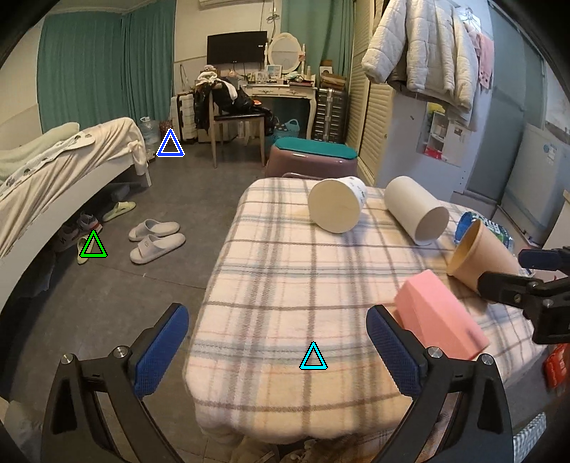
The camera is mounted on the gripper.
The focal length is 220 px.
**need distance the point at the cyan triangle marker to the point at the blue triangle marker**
2.912 m

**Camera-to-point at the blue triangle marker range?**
2.329 m

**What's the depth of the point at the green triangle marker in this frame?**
0.956 m

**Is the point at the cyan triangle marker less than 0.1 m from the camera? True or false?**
false

